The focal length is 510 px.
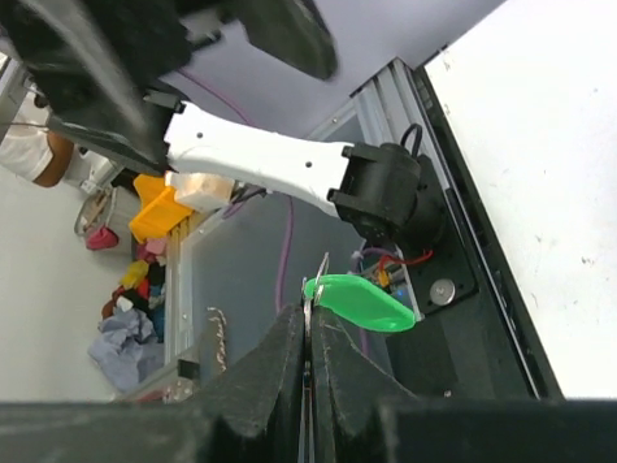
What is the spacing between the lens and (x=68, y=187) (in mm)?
2970

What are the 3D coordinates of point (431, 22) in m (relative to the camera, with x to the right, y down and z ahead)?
(0.170, -0.286, 0.709)

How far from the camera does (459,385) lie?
49.7 cm

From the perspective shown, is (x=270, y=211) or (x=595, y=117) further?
(x=270, y=211)

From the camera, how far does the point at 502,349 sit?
48.2cm

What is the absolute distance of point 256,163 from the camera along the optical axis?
518mm

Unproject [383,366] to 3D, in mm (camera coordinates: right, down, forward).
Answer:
(86, 153, 576)

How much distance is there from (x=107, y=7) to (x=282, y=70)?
573 millimetres

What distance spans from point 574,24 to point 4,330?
7.949 ft

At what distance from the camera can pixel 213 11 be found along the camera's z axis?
21.5 centimetres

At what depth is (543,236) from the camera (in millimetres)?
498

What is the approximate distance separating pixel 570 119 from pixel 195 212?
0.710 m

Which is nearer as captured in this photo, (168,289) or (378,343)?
(378,343)

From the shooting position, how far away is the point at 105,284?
273.8 centimetres

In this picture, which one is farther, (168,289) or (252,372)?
(168,289)

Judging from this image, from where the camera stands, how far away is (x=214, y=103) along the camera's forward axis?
768 millimetres

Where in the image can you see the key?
(317, 277)

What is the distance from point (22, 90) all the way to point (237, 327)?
0.541 meters
